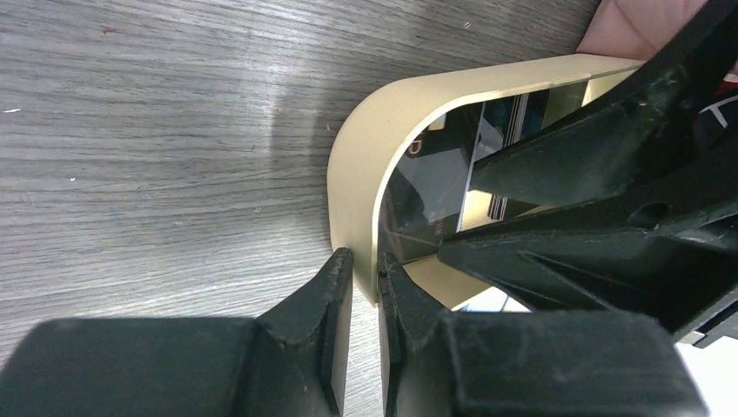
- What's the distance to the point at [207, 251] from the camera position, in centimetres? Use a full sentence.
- Along the camera's viewing axis, the point at [207, 251] is 14.3 cm out.
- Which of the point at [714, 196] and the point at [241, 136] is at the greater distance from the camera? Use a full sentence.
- Of the point at [714, 196] and the point at [241, 136], the camera is farther from the point at [241, 136].
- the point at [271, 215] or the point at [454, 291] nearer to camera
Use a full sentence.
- Of the two, the point at [271, 215] and the point at [454, 291], the one nearest the camera is the point at [271, 215].
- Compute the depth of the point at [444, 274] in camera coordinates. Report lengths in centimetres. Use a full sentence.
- Relative to the camera, the point at [444, 274] sits at a depth of 18.6 cm.
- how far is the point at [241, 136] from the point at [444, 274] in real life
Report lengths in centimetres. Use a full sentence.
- distance from the point at [444, 274] to the point at [241, 136] is roughly 11.4 cm
